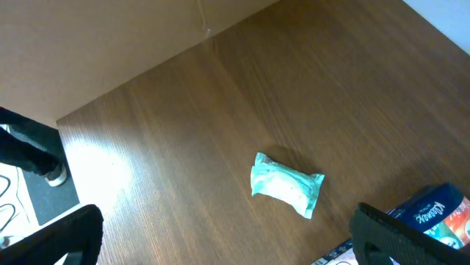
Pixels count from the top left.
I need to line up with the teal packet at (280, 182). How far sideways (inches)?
Something like 2.9 inches right.
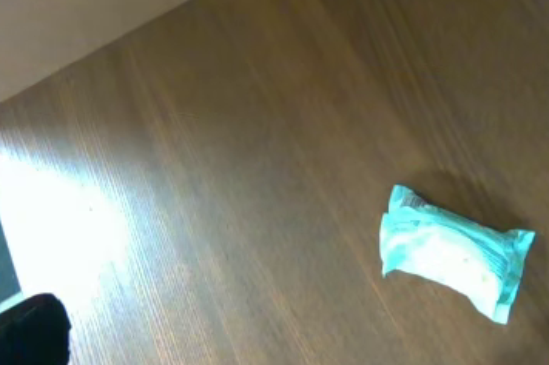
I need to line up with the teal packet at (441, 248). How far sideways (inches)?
Something like 2.9 inches right.
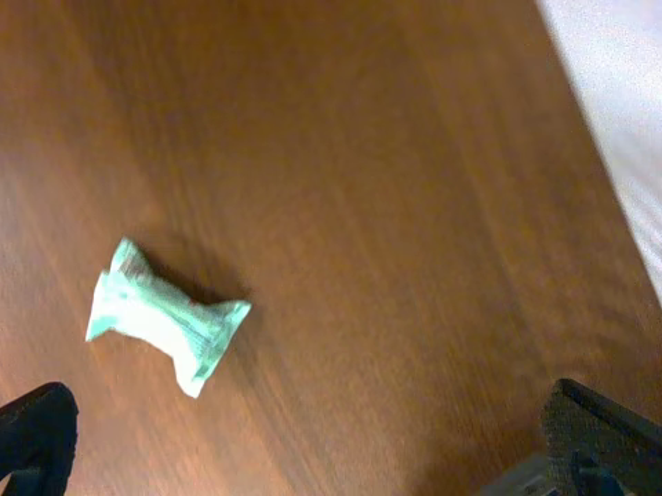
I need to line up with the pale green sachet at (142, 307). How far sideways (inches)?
Something like 5.5 inches left.
